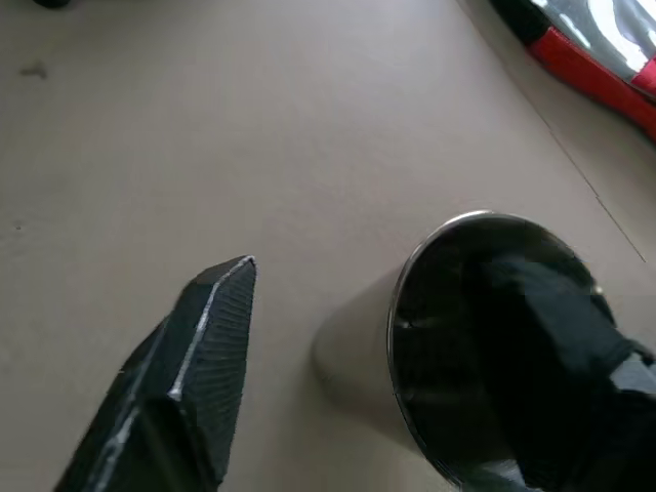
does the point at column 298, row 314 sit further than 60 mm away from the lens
yes
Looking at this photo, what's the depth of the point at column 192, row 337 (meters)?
0.063 m
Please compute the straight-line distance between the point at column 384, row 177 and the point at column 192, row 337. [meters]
0.131 m
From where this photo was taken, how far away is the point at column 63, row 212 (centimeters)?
13.3 cm
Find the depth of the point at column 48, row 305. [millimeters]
124 mm
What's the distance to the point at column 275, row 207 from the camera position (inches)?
6.2 in
